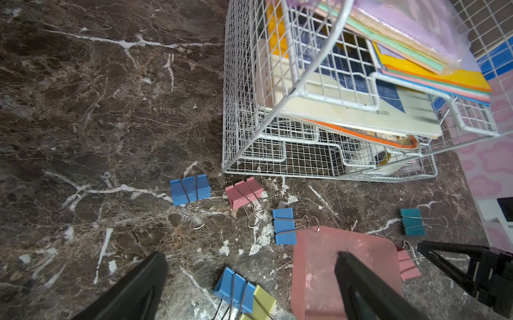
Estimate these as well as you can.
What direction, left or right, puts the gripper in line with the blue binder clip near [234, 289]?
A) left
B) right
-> A
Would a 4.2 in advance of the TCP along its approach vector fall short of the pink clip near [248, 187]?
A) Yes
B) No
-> A
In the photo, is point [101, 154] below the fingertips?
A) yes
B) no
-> B
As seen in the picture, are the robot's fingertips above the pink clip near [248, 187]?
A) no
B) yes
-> A
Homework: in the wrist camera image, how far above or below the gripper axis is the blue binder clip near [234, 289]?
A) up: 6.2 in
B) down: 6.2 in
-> B
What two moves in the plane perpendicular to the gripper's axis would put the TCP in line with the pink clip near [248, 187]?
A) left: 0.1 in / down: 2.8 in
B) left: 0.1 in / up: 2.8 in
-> A
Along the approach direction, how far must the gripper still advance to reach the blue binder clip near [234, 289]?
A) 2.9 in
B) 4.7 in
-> A
